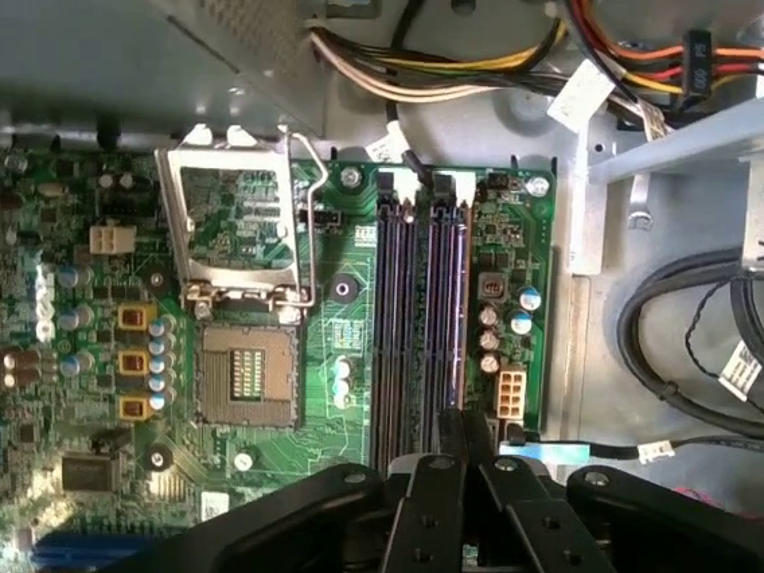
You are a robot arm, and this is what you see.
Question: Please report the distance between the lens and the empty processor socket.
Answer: 0.214 m

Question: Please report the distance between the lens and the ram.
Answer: 0.196 m

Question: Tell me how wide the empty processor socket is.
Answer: 0.038 m

